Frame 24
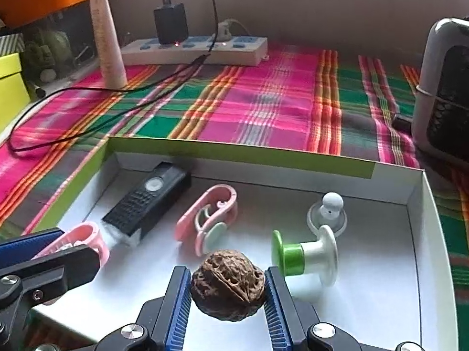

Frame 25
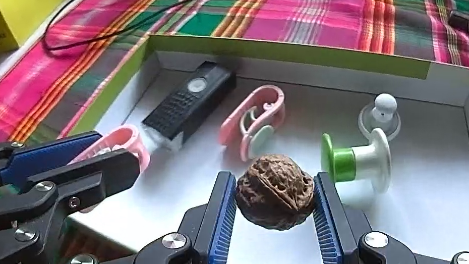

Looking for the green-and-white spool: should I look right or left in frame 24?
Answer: Right
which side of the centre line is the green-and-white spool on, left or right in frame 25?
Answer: Right
